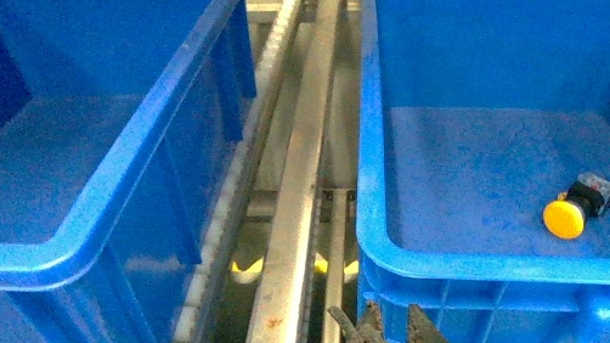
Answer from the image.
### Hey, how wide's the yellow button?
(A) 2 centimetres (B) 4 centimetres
(B) 4 centimetres

